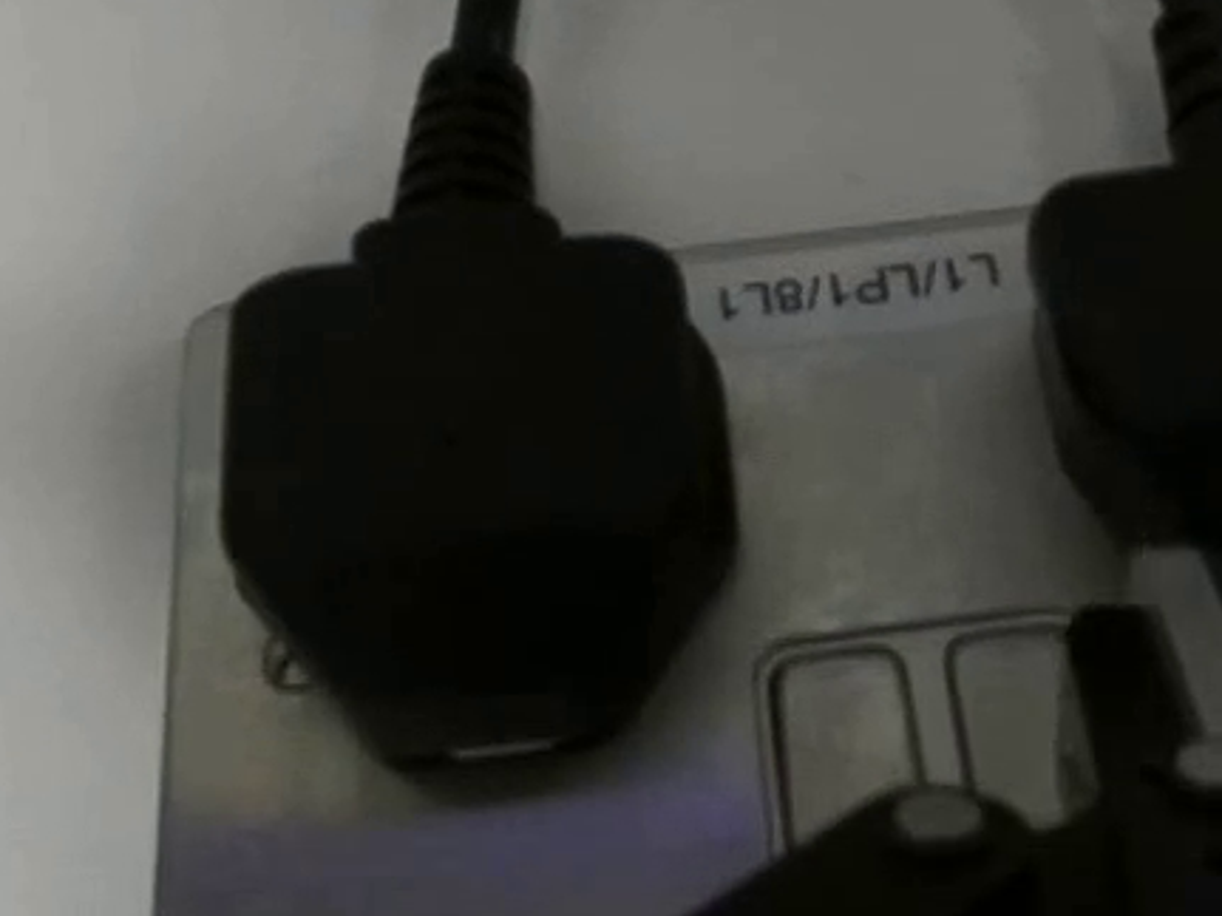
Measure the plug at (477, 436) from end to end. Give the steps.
Actual span: about 5.0 cm
Opposite edges: (260, 615), (678, 272)
Span in pixels = sqrt((678 - 260)^2 + (615 - 272)^2) = 541 px
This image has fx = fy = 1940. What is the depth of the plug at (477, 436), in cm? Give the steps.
Depth = focal length * actual span / span in pixels = 1940 * 5.0 / 541 = 17.9 cm
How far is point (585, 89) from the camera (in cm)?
22.7
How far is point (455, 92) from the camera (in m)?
0.203
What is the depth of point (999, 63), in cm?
22.6
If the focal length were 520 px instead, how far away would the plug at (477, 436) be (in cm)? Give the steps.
Depth = focal length * actual span / span in pixels = 520 * 5.0 / 541 = 4.8 cm
